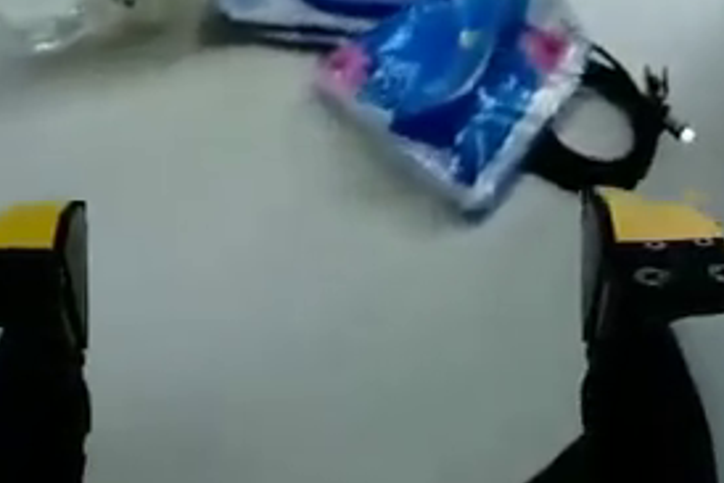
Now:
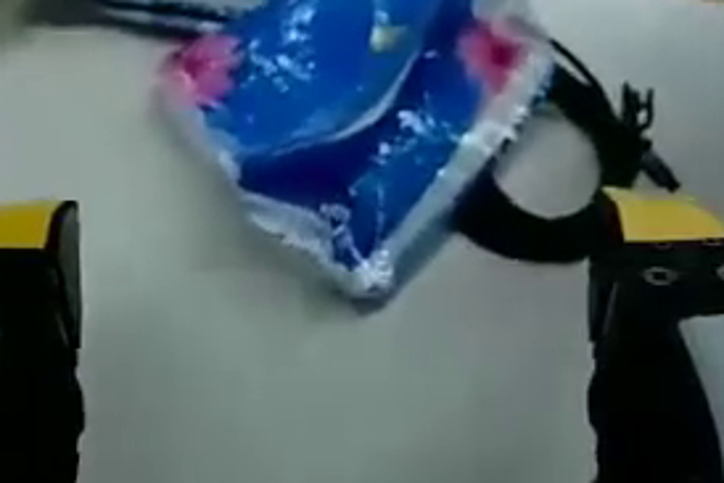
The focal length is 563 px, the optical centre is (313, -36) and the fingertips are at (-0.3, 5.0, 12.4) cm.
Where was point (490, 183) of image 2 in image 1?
[551, 136]
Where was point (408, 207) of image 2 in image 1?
[495, 152]
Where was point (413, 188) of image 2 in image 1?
[496, 140]
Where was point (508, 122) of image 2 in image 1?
[561, 95]
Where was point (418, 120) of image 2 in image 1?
[492, 96]
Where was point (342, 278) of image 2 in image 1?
[459, 195]
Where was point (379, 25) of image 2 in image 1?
[464, 29]
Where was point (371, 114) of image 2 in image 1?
[466, 87]
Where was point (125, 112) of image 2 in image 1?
[291, 101]
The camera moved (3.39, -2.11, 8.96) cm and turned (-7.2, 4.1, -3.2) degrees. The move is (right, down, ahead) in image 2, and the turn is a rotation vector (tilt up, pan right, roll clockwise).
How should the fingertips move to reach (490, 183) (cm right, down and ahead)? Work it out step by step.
In image 1: (551, 136)
Lens distortion: significant, but it mostly cancels in the depth
With the camera's turn undone = (551, 136) rotated by (7.2, -4.1, 3.2) degrees = (491, 69)
Parallax in y = 69 − 183 = -114 px
Pixels from centre = 69 − (-36) = 105 px
Depth = (focal length × move down − pixels from centre × move ahead) ÷ parallax = (563 × (-2.11) − 105 × 8.96) ÷ (-114) = (-1187.93 − 940.8) ÷ (-114) = -2128.73 ÷ (-114) = 18.7 cm
Right of the camera ≈ 6.4 cm
Down from the camera ≈ 8.0 cm
Offset = (right, down, depth) − fingertips = (6.4, 8.0, 18.7) − (-0.3, 5.0, 12.4) = (6.7, 3.0, 6.3) cm
Is that point where the fingertips would close? no
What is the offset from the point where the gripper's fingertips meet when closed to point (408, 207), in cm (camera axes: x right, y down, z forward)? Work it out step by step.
In image 1: (495, 152)
Lens distortion: significant, but it mostly cancels in the depth
With the camera's turn undone = (495, 152) rotated by (7.2, -4.1, 3.2) degrees = (438, 81)
Parallax in y = 81 − 207 = -126 px
Pixels from centre = 81 − (-36) = 117 px
Depth = (focal length × move down − pixels from centre × move ahead) ÷ parallax = (563 × (-2.11) − 117 × 8.96) ÷ (-126) = (-1187.93 − 1048.32) ÷ (-126) = -2236.25 ÷ (-126) = 17.7 cm
Right of the camera ≈ 3.2 cm
Down from the camera ≈ 8.3 cm
Offset = (right, down, depth) − fingertips = (3.2, 8.3, 17.7) − (-0.3, 5.0, 12.4) = (3.5, 3.3, 5.3) cm
Is that point where the fingertips would close? no
